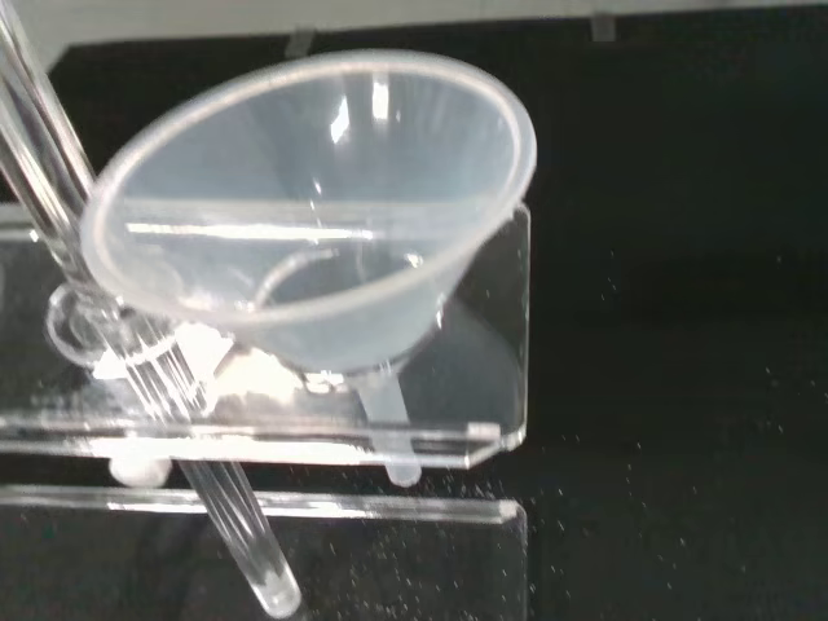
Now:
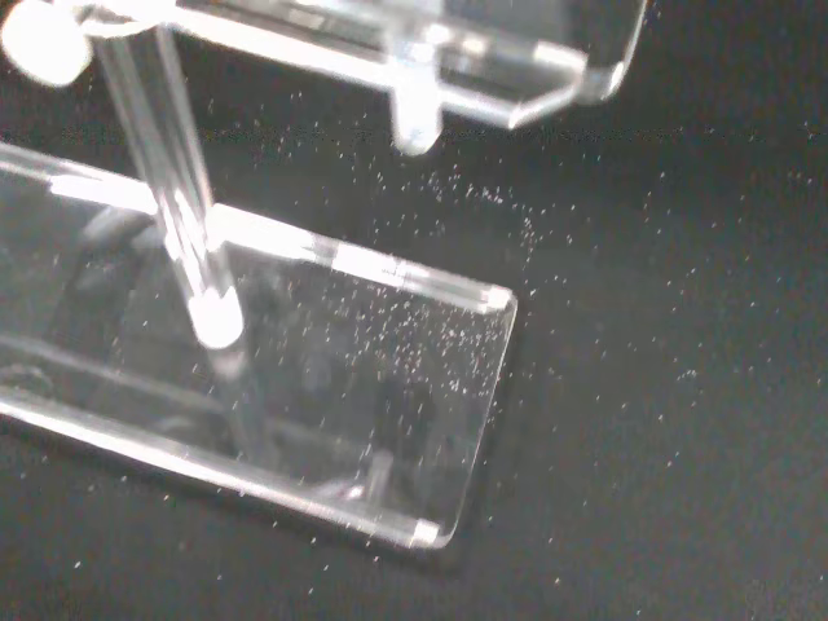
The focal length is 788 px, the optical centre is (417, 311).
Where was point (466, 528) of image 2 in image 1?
out of view
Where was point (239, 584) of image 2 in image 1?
out of view
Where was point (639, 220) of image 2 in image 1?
[631, 502]
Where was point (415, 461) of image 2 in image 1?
out of view
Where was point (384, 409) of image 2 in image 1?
out of view
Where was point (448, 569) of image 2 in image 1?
out of view
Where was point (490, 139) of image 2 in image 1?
hidden
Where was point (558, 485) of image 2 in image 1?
out of view
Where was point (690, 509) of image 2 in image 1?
out of view
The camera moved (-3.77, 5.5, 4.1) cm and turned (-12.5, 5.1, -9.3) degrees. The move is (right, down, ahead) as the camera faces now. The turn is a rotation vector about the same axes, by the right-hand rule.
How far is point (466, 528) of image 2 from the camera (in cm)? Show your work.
Same point in image 1: out of view, so can't triangulate
Depth by eye ≈ 25.8 cm
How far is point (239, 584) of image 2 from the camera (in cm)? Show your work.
Same point in image 1: out of view, so can't triangulate
Depth by eye ≈ 24.5 cm
